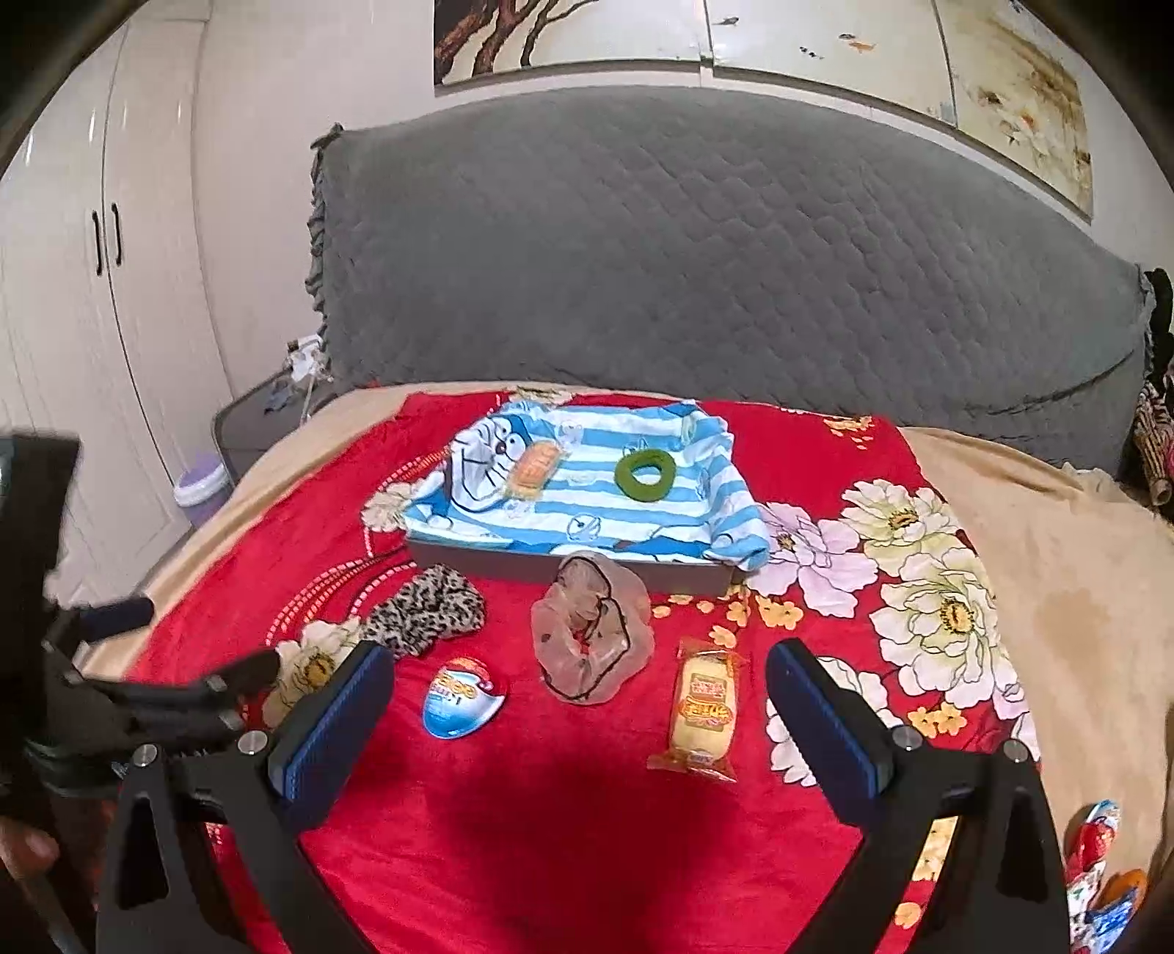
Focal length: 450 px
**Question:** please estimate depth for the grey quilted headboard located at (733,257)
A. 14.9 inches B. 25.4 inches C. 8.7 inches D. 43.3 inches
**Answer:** B

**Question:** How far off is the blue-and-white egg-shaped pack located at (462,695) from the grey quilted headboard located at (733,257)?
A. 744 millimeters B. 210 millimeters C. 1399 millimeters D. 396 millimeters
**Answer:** A

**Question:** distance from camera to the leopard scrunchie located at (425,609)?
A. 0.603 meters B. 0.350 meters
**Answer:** B

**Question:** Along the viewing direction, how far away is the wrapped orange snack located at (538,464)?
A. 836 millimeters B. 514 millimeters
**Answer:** B

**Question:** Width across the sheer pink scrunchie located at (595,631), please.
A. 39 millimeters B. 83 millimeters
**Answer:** B

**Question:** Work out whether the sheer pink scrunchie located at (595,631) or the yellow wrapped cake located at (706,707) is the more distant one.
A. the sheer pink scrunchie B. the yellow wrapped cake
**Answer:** A

